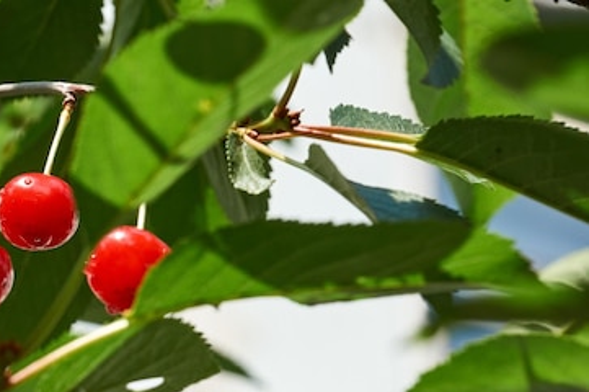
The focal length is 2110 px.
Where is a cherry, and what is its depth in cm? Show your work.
Location: (123, 265)
Endpoints: (100, 299), (146, 231)
Size in the image = sqrt((146 - 100)^2 + (299 - 231)^2) = 82 px
True size ≈ 2.0 cm
Distance from the camera = focal length * true size / size in the image = 2110 * 2.0 / 82 = 51.5 cm
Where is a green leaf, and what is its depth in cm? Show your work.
Location: (305, 263)
Endpoints: (146, 280), (469, 237)
Size in the image = sqrt((469 - 146)^2 + (280 - 237)^2) = 326 px
True size ≈ 6.8 cm
Distance from the camera = focal length * true size / size in the image = 2110 * 6.8 / 326 = 44.0 cm
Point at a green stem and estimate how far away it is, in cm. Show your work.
Location: (67, 350)
Endpoints: (7, 383), (128, 319)
Size in the image = sqrt((128 - 7)^2 + (383 - 319)^2) = 137 px
True size ≈ 3.1 cm
Distance from the camera = focal length * true size / size in the image = 2110 * 3.1 / 137 = 47.7 cm
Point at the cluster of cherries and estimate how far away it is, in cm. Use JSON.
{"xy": [33, 232], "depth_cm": 51.7}
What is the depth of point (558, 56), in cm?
27.9
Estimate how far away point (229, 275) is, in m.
0.45
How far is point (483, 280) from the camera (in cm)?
44.5
